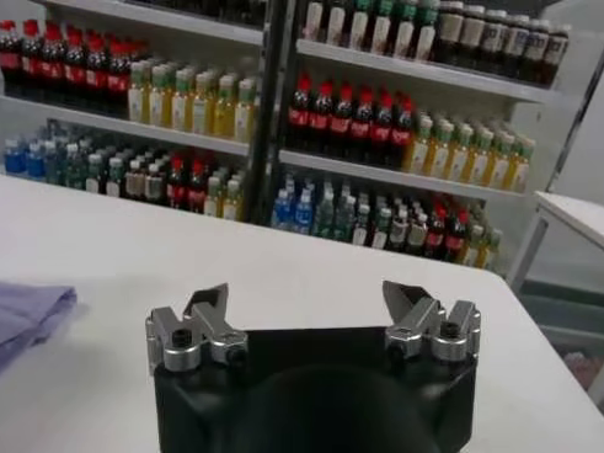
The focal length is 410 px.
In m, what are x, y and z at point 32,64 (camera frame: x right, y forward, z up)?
(-0.884, 1.368, 0.530)

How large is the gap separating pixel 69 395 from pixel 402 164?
1294mm

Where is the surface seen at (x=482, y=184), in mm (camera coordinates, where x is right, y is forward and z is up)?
(645, 1429, 151)

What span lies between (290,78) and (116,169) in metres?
0.704

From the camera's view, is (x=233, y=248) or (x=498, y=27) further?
(x=498, y=27)

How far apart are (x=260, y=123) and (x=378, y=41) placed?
46.1 centimetres

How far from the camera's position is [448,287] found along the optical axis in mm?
583

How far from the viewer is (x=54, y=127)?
1.685 meters

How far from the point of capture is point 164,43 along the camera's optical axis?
157.1cm

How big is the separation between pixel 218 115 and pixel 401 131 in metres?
0.629

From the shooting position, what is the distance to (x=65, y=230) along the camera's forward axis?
54.7 cm

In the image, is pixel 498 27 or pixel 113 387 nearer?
pixel 113 387

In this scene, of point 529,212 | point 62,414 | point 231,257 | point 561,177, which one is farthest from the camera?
point 561,177

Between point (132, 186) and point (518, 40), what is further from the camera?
point (132, 186)

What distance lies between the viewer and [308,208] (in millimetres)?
1480

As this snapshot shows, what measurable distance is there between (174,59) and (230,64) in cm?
21.8

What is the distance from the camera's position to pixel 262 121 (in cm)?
129.6

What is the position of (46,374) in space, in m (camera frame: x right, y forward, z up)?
(-0.208, 0.335, -0.121)

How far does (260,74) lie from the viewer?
4.047 feet

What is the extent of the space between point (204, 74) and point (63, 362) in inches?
48.35

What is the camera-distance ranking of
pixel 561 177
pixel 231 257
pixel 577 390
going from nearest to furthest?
1. pixel 577 390
2. pixel 231 257
3. pixel 561 177

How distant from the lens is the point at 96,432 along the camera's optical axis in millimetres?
297

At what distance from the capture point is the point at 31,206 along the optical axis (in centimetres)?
59.0
